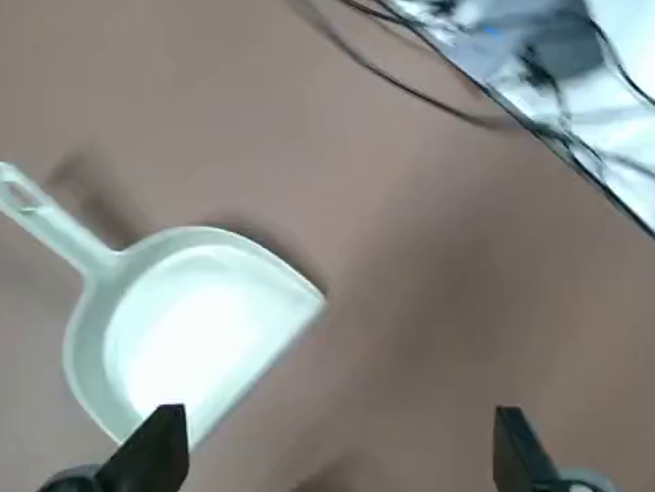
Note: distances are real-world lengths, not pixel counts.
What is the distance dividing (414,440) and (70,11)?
1.896 feet

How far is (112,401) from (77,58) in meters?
0.35

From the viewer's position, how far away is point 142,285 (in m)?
0.55

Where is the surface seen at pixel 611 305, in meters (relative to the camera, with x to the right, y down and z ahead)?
(0.332, 0.069, 0.584)

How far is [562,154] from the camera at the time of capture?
0.59m

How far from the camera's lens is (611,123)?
1.967ft

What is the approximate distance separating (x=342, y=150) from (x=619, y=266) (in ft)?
1.15

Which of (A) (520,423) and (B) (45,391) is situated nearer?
(A) (520,423)

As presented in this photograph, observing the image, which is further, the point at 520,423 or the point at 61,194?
the point at 61,194

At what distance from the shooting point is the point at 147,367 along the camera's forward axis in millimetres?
540

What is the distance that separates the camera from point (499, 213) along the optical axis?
58.1 centimetres

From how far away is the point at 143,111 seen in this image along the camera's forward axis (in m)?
0.56

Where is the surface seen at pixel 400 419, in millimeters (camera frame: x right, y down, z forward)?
(80, 187, 557)

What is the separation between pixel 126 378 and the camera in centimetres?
53.8

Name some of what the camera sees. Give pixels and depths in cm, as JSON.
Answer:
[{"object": "dustpan", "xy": [182, 333], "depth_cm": 54.5}]

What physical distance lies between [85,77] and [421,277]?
0.41m

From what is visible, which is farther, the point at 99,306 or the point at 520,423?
the point at 99,306

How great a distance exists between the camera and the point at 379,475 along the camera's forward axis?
1.807 ft
